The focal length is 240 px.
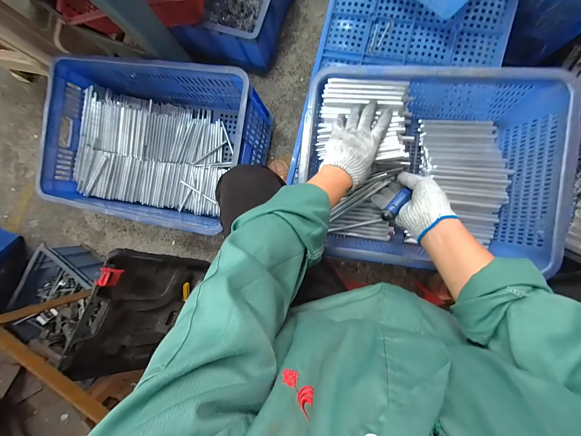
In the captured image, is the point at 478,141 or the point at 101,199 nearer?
the point at 478,141

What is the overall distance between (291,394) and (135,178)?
88.1cm

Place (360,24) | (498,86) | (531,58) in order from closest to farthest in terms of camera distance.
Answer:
1. (498,86)
2. (360,24)
3. (531,58)

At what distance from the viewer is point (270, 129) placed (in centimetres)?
83.2

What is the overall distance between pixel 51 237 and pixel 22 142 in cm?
46.9

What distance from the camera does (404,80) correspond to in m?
0.44

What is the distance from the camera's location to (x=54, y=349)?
815 mm

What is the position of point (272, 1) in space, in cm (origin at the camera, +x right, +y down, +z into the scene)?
(-5.2, -62.7, 71.0)

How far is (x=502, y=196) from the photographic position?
1.594 ft

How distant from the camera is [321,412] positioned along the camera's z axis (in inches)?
6.81

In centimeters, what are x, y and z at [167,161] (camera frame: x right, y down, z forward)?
(-42.6, -19.6, 84.5)

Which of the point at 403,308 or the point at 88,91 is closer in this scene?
the point at 403,308

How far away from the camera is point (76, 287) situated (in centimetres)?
88.8

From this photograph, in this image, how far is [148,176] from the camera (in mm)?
827

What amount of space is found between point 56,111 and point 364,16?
0.92 meters

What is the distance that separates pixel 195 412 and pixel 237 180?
0.31m

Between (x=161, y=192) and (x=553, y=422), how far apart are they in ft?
3.11

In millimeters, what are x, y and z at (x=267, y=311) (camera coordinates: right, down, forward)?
(-19, 80, 211)

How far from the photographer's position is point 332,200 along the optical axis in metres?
0.36

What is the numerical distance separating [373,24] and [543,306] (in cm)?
63.2

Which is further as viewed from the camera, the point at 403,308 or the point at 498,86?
the point at 498,86

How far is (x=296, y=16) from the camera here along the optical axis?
84.8 centimetres

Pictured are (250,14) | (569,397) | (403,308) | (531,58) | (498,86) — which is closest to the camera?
(569,397)
